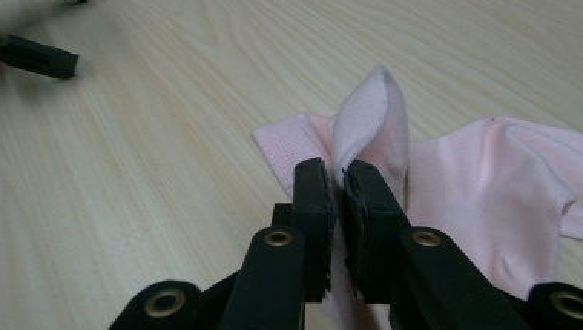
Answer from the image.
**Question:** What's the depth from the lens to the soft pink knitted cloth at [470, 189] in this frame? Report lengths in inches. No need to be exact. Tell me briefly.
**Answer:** I'd estimate 7 inches.

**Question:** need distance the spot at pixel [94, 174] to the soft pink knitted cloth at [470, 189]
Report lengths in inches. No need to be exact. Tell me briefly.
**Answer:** Approximately 9 inches.

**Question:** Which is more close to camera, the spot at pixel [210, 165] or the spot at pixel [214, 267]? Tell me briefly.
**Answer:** The spot at pixel [214, 267], it seems.

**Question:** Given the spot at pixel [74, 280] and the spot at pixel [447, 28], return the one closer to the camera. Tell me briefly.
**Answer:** The closer one is the spot at pixel [74, 280].

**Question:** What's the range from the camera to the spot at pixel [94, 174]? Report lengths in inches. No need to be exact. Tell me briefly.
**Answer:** Roughly 9 inches.

